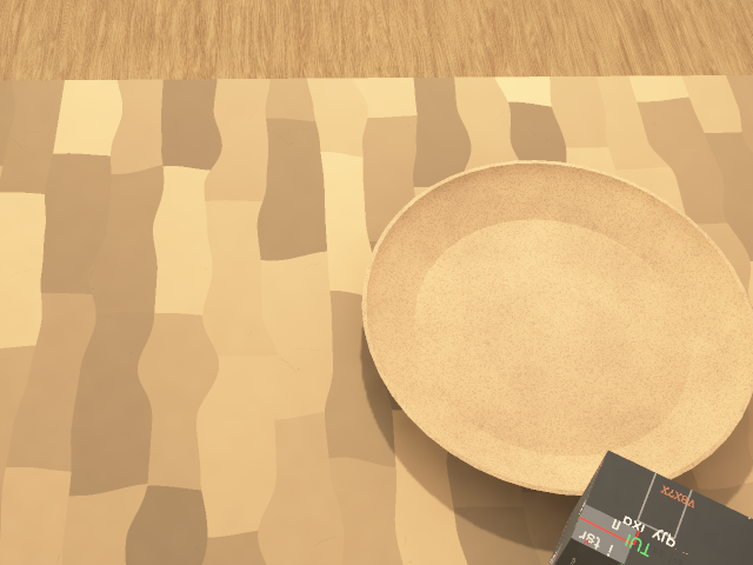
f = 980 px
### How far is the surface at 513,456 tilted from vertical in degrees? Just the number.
59

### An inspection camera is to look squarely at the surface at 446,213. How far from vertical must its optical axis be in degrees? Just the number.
33

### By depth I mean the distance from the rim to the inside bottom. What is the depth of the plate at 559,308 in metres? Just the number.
0.022

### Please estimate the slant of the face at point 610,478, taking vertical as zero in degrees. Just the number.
90

